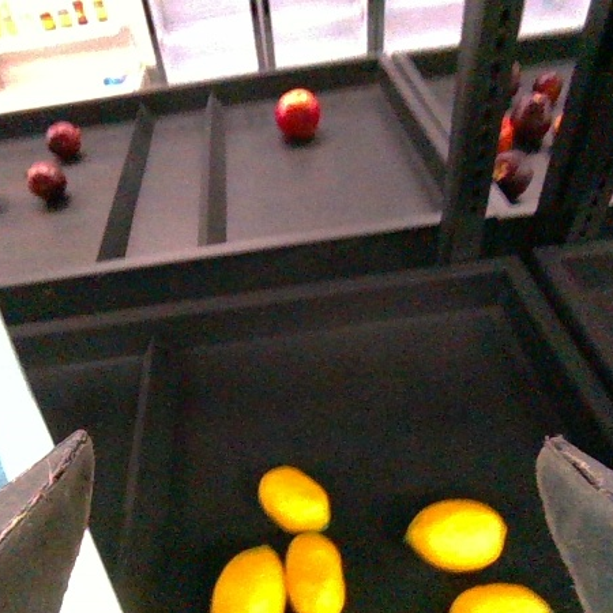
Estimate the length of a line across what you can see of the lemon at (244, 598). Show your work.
Actual size ≈ 6.5 cm
Edge pixels: (211, 598), (285, 598)
Size in pixels = 285 - 211 = 74 px
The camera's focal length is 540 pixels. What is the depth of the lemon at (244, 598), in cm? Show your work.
Depth = focal length · actual size / size in pixels = 540 · 6.5 / 74 = 47.4 cm
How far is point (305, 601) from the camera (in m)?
0.473
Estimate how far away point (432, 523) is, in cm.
50.9
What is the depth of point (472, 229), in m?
0.732
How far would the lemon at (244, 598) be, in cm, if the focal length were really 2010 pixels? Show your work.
Depth = focal length · actual size / size in pixels = 2010 · 6.5 / 74 = 176.6 cm
